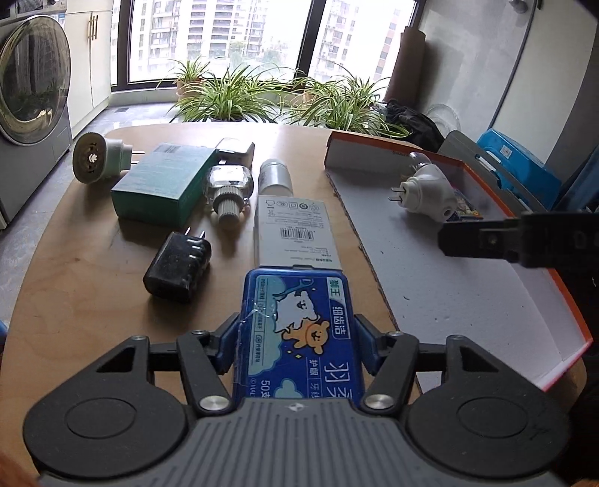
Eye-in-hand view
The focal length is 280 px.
(1) Now find how far the spot at (350, 244) is from the spot at (395, 87).
(A) 246.5 cm (B) 162.4 cm
Solution: B
(2) How far does the camera sit from the spot at (350, 244)?
(A) 46.4 cm (B) 24.3 cm
Solution: B
(3) Estimate the real-world distance between the spot at (385, 60) and the spot at (432, 308).
(A) 199.0 cm (B) 91.0 cm (C) 951.1 cm (D) 435.0 cm
Solution: A
(4) Along the viewing direction, how far away is the spot at (78, 163)?
(A) 42.2 cm (B) 20.0 cm
Solution: B
(5) what is the distance from camera to the spot at (385, 60) minus the distance to the spot at (454, 186)
(A) 289.3 cm (B) 116.4 cm (C) 183.5 cm
Solution: B
